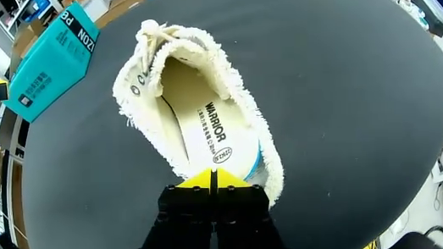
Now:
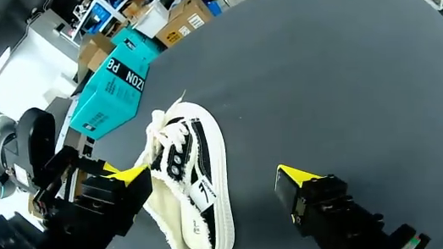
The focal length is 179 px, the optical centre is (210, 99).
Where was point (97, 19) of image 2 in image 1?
[36, 7]
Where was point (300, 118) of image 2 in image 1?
[295, 37]
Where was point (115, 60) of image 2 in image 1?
[69, 13]
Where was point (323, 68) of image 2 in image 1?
[301, 9]
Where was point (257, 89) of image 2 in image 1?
[244, 22]
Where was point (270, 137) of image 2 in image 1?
[273, 52]
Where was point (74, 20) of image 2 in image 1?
[13, 8]
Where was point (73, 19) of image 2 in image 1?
[12, 7]
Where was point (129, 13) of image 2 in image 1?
[67, 3]
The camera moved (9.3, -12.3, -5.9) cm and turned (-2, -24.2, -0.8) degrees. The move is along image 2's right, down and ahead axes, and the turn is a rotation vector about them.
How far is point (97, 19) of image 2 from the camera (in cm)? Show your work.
Same point in image 1: (36, 7)
Lens distortion: too large to triangulate
Depth by eye: about 251.5 cm
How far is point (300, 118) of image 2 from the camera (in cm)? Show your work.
Same point in image 1: (295, 37)
Lens distortion: too large to triangulate
Depth by eye: about 21.8 cm
